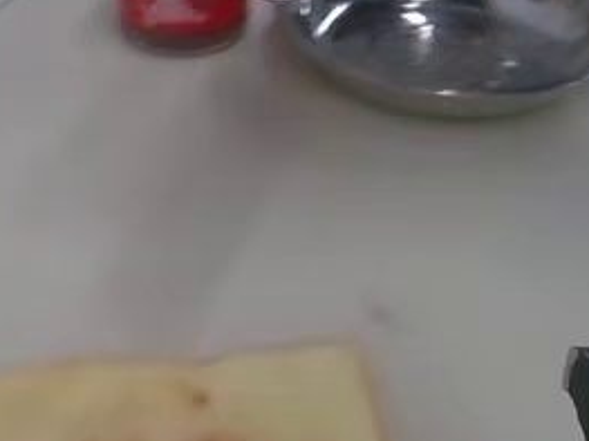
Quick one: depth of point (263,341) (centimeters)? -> 24.6
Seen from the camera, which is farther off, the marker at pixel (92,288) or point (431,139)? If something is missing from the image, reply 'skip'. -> skip
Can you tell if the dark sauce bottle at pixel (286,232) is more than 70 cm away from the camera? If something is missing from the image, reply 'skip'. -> skip
